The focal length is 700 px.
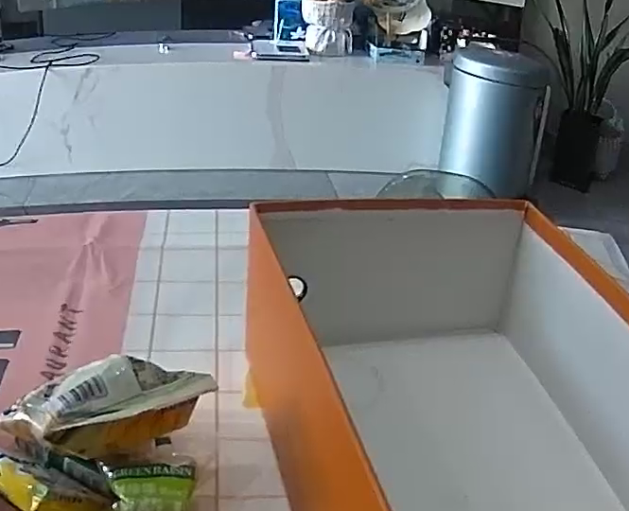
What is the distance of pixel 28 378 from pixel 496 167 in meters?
1.55

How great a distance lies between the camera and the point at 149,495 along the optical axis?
336mm

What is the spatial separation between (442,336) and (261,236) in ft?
0.66

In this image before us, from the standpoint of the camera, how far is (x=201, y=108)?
186.7 cm

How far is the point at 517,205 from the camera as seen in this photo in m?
0.53

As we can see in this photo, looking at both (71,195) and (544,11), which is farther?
(544,11)

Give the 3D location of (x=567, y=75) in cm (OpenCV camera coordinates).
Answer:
(77.6, -57.7, 204.3)

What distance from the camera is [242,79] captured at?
185.5 cm

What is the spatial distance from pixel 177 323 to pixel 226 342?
46mm

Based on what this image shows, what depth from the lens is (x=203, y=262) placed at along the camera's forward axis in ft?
2.10

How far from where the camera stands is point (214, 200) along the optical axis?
178.5 centimetres

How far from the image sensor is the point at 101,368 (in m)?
0.36

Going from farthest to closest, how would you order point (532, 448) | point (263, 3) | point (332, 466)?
point (263, 3), point (532, 448), point (332, 466)

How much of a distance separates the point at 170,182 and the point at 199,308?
4.424ft

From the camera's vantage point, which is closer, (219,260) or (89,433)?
(89,433)

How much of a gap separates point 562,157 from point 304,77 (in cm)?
84.6

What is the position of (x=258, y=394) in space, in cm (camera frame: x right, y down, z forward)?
(-3.8, 9.3, 47.2)

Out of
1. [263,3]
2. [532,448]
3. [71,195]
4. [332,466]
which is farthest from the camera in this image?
[263,3]

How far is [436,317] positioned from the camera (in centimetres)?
55.9

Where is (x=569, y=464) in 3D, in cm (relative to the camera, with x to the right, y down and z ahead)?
(17.9, 13.5, 44.9)

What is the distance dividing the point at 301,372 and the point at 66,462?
5.95 inches

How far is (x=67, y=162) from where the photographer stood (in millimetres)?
1864

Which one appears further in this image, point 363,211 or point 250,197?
point 250,197
